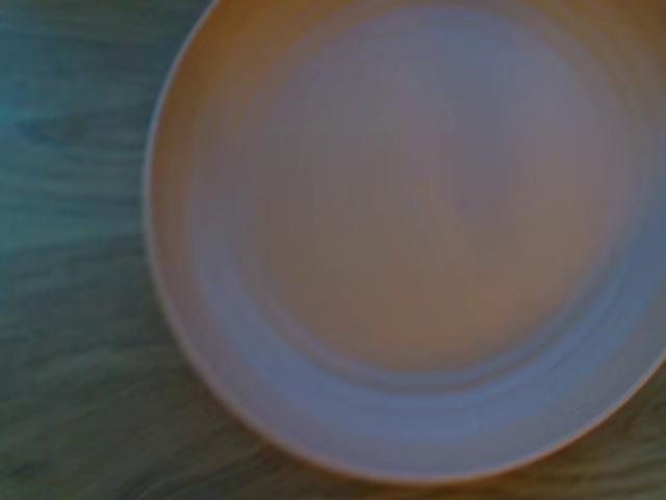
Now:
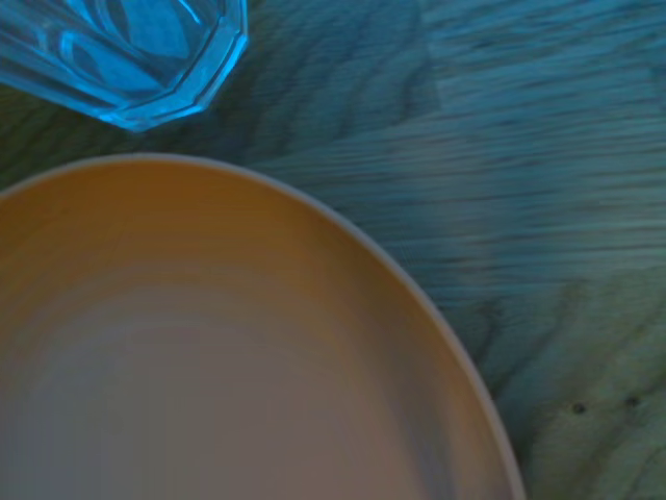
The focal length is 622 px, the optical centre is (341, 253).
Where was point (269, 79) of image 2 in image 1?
out of view
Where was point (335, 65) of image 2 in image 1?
out of view
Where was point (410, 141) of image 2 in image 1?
out of view
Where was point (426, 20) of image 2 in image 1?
out of view
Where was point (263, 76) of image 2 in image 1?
out of view
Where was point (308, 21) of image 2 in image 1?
out of view
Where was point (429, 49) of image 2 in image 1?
out of view
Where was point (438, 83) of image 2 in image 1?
out of view
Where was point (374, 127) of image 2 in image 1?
out of view
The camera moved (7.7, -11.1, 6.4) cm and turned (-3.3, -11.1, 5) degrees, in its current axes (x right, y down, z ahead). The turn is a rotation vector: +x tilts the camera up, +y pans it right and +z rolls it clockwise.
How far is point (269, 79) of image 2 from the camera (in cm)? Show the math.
In image 1: out of view, so can't triangulate
Estimated depth ≈ 17.7 cm
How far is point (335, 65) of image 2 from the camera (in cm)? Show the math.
In image 1: out of view, so can't triangulate
Estimated depth ≈ 17.2 cm
